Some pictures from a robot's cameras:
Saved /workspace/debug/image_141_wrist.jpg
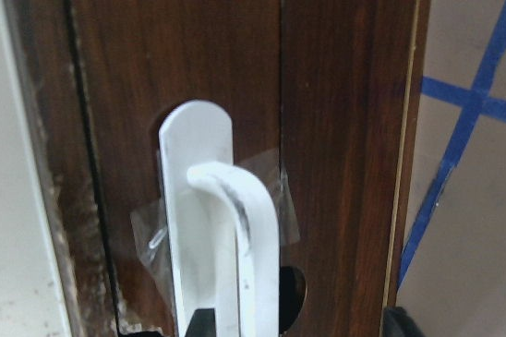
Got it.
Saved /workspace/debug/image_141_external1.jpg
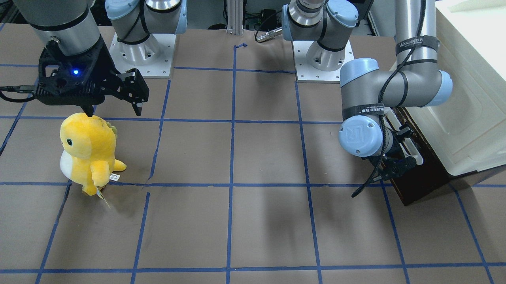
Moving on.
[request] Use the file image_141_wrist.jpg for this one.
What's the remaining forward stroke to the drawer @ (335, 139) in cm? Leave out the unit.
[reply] 6.2
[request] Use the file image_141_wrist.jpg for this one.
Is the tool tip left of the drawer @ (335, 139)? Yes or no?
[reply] yes
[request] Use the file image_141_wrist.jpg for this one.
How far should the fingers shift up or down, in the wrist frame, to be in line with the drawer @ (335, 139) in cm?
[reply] 6.6 up
